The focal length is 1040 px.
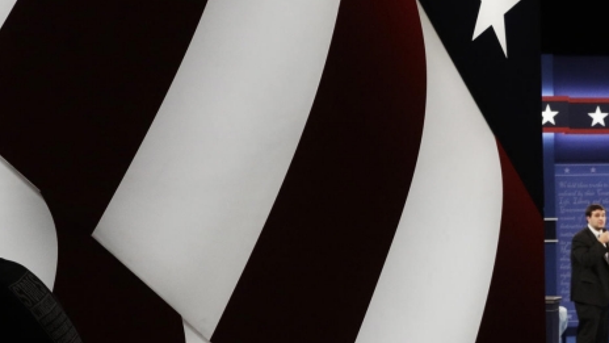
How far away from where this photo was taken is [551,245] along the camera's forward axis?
1325 centimetres

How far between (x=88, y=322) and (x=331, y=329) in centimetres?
65

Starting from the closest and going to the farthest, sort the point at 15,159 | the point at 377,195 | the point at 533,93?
the point at 15,159
the point at 377,195
the point at 533,93

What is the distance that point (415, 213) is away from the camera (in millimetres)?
2748

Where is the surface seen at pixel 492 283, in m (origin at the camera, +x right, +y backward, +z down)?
(0.53, -2.95, 0.32)

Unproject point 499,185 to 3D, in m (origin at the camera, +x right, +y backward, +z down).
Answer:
(0.56, -3.00, 0.04)

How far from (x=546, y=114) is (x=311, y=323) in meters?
11.3

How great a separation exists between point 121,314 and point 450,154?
1.10 metres

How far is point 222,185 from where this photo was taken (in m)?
2.34

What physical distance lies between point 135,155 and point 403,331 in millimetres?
915

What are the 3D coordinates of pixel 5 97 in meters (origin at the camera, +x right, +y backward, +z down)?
(-0.59, -2.04, -0.14)

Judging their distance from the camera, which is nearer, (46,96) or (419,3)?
(46,96)

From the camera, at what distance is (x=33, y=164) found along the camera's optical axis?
6.79ft

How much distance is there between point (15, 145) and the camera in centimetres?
205

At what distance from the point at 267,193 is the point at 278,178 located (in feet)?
0.16

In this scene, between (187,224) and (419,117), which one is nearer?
(187,224)

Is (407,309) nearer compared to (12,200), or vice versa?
(12,200)

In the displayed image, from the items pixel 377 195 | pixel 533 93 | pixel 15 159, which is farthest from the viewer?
pixel 533 93

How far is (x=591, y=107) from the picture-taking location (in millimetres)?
13457

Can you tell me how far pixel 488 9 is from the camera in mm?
3035

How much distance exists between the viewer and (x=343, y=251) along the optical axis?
2.55 m

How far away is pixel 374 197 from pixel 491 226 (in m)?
0.49

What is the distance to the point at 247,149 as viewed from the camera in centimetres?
238
